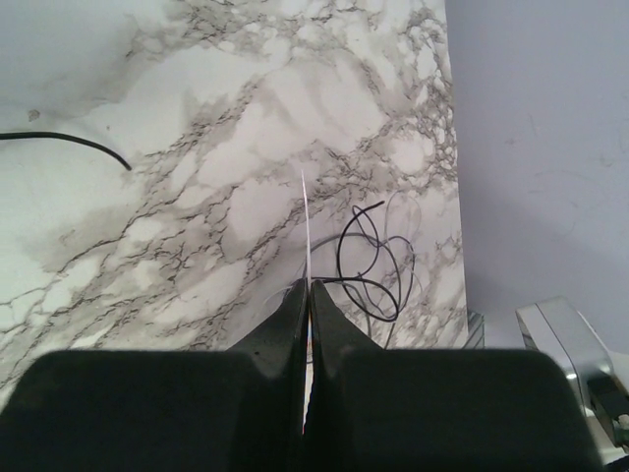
Depth-wise, which is further back, the surface at (277, 37) or the surface at (88, 297)?
(A) the surface at (88, 297)
(B) the surface at (277, 37)
B
please estimate depth for the surface at (292, 16)
(A) 63 centimeters
(B) 15 centimeters
(C) 7 centimeters
(D) 31 centimeters
D
How far away does the surface at (19, 335) sit from the point where this was shot?
(A) 18 centimeters
(B) 38 centimeters
(C) 79 centimeters
A
Guess how far the surface at (122, 187) is from the lens.
(A) 10 centimeters
(B) 7 centimeters
(C) 22 centimeters
(D) 14 centimeters
C
